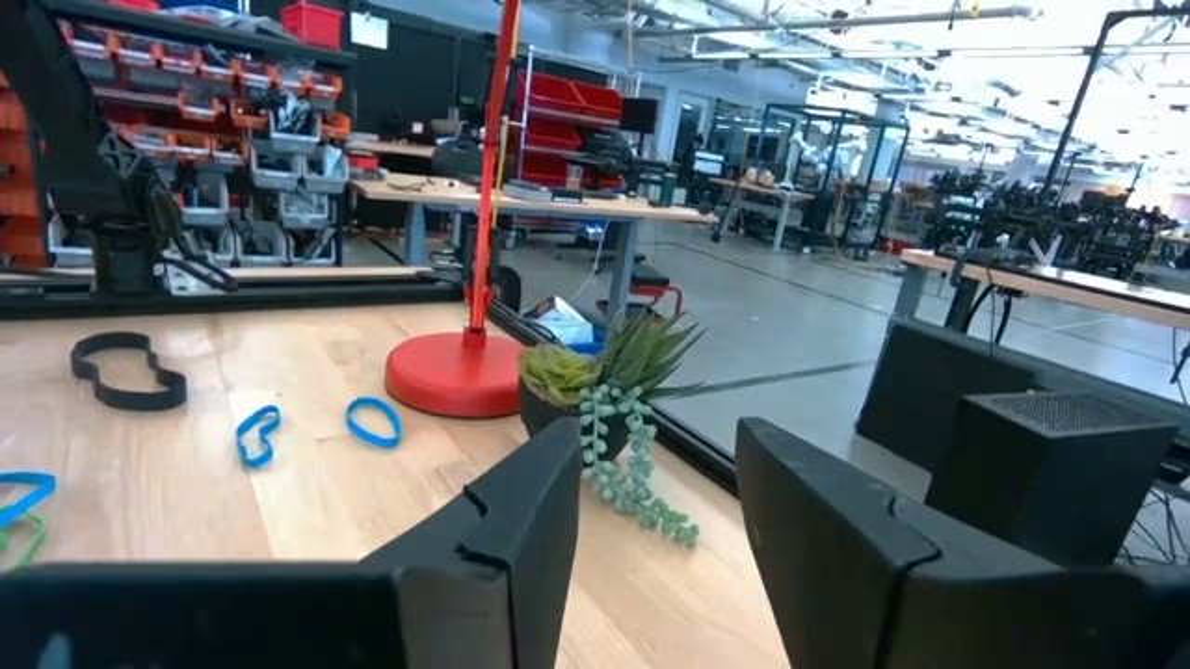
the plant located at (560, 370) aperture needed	0.057 meters
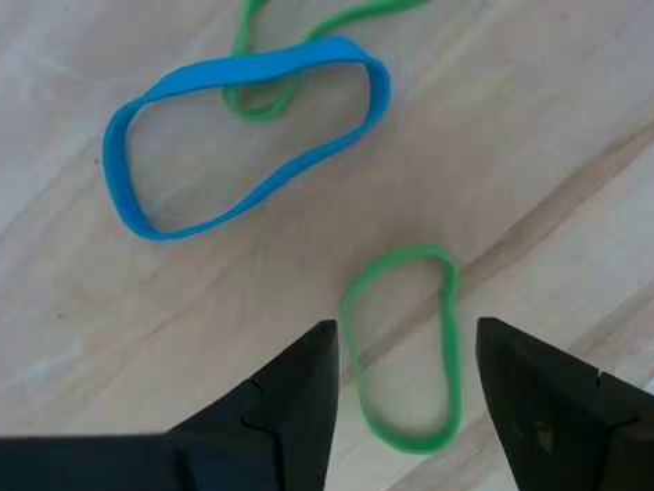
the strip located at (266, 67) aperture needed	0.033 meters
